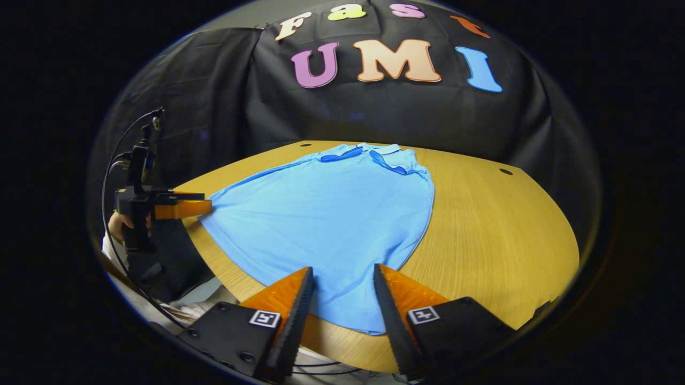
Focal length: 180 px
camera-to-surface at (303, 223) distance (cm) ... 22.9
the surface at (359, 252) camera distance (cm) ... 17.7
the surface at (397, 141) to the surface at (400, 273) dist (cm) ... 70.3
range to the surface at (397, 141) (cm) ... 69.9
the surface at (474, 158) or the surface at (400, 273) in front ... surface at (400, 273)
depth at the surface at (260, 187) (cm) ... 34.5
